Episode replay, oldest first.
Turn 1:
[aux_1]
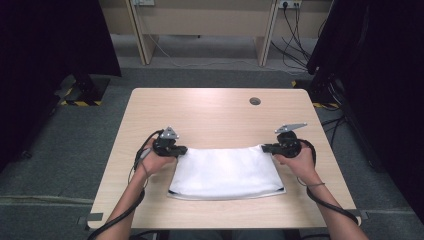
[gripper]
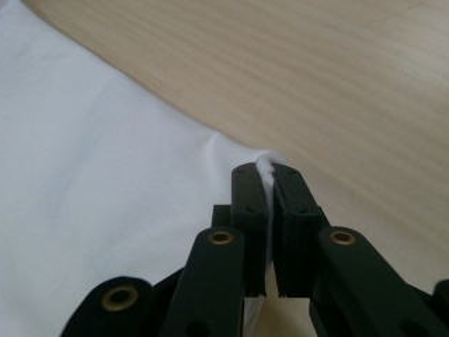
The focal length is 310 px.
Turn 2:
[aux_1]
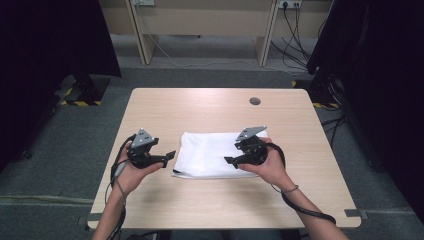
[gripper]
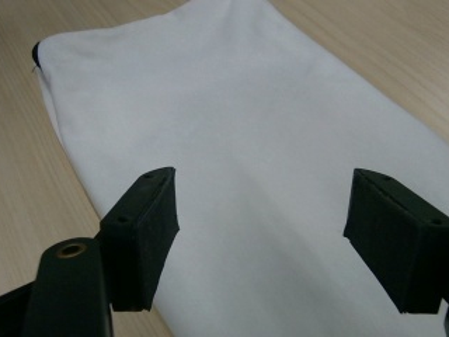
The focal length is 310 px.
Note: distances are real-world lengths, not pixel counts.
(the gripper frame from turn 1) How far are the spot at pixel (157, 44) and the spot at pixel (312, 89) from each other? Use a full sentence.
The real-world distance between the spot at pixel (157, 44) and the spot at pixel (312, 89) is approximately 0.106 m.
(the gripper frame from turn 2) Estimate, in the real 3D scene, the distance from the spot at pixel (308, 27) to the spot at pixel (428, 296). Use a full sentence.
A straight line from the spot at pixel (308, 27) to the spot at pixel (428, 296) would be 0.219 m long.
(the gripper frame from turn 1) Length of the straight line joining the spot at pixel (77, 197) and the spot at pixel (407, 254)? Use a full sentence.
The straight-line distance between the spot at pixel (77, 197) and the spot at pixel (407, 254) is 0.160 m.
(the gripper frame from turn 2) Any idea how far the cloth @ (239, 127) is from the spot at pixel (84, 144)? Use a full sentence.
The straight-line distance between the cloth @ (239, 127) and the spot at pixel (84, 144) is 0.096 m.
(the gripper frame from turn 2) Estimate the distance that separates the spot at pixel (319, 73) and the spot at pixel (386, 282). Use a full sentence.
The spot at pixel (386, 282) lies at a distance from the spot at pixel (319, 73) of about 0.166 m.
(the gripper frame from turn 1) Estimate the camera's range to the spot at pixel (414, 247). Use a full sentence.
The camera sees the spot at pixel (414, 247) at a depth of 0.123 m.
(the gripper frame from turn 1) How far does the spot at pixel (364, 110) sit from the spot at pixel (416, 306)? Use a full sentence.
The vector from the spot at pixel (416, 306) to the spot at pixel (364, 110) has a length of 0.126 m.
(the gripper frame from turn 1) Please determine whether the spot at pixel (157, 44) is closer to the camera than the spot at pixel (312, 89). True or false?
false
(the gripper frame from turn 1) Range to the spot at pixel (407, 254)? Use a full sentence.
The camera is separated from the spot at pixel (407, 254) by 0.123 m.
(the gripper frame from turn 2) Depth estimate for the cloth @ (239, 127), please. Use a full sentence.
Looking through the camera, the cloth @ (239, 127) is about 0.192 m away.
